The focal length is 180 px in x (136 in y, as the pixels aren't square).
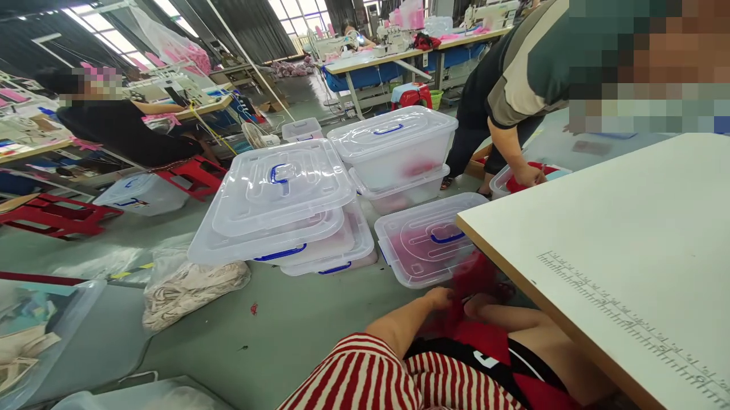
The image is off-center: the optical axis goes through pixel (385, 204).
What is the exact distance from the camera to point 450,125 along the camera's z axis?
2.511ft

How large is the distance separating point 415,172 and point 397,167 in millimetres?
127

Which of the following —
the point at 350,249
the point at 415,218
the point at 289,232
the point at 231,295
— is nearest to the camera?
the point at 289,232

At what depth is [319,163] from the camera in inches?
26.27

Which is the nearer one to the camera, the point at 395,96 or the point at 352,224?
the point at 352,224

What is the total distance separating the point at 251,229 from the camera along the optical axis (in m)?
0.484

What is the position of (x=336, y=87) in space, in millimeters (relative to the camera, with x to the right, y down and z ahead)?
(-596, -1904, 2227)

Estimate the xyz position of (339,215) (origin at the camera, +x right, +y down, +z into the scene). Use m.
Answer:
(-0.131, 0.047, 0.519)

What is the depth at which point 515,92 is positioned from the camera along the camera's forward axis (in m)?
0.447

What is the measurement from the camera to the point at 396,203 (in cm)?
131.1

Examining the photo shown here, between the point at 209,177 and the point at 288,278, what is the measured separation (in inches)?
62.79

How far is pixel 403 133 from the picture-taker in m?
0.801

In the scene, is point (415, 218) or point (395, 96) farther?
point (395, 96)

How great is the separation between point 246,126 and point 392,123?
1445 mm

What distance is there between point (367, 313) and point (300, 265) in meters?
0.380

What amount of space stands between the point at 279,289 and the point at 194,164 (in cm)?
160.3

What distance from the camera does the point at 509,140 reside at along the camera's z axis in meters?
0.566

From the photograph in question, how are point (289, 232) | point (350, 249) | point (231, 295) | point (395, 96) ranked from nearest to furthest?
point (289, 232) < point (350, 249) < point (231, 295) < point (395, 96)

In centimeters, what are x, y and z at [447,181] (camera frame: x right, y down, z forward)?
(48.4, -23.1, 140.8)

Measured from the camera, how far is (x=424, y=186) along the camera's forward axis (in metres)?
1.187

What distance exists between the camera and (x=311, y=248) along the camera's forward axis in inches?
28.43

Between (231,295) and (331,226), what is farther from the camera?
(231,295)

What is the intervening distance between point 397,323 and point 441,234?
525mm
